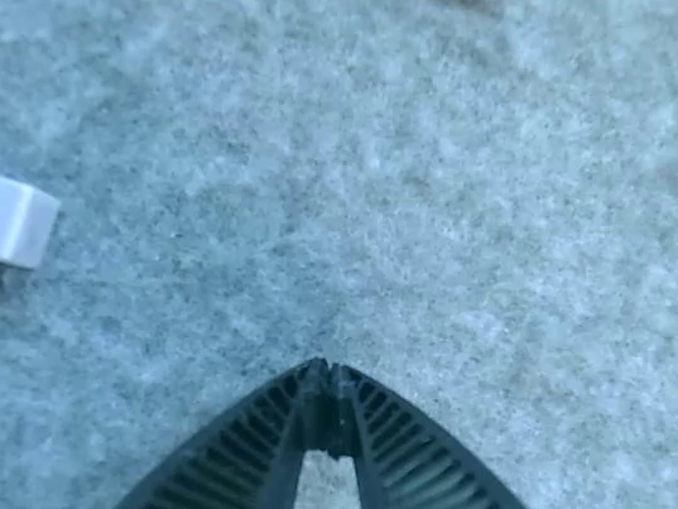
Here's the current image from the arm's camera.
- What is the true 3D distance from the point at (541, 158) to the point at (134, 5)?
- 10.6 centimetres
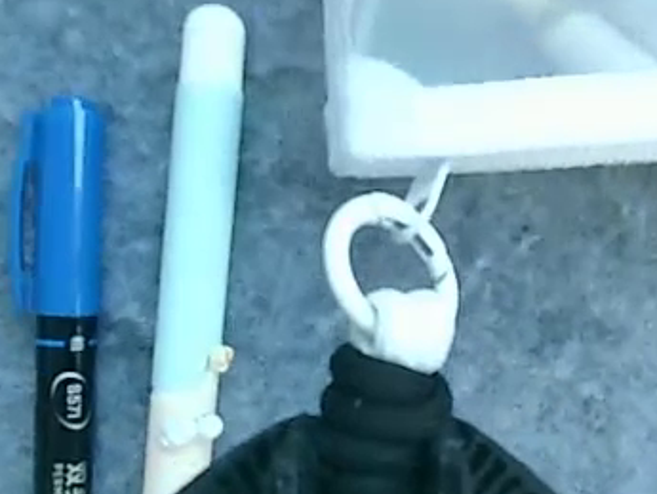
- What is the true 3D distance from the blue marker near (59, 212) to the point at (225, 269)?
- 3.2 centimetres
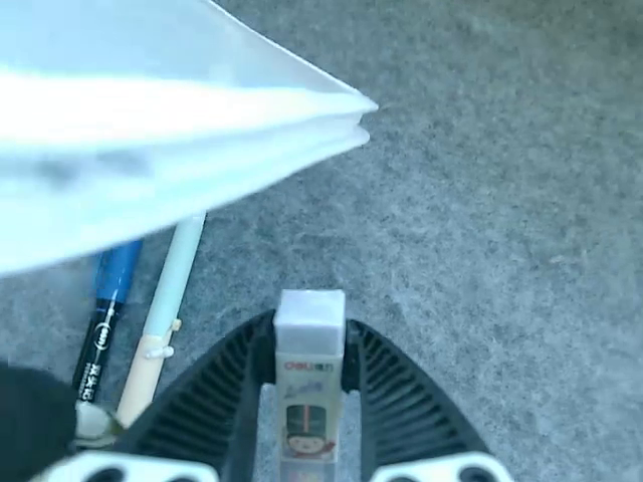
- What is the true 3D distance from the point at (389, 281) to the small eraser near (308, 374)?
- 11.3 centimetres
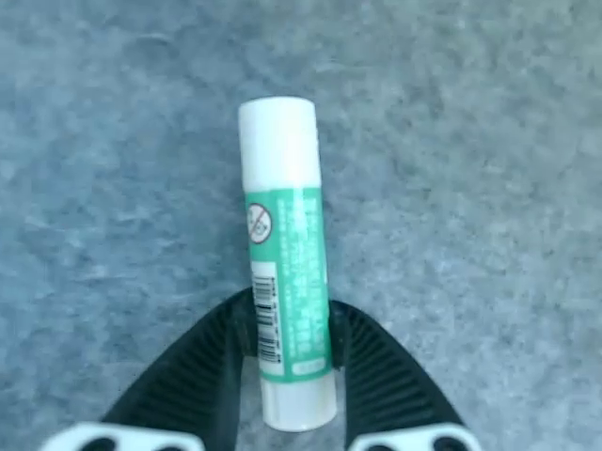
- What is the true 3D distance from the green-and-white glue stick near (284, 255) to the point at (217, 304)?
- 3.5 centimetres
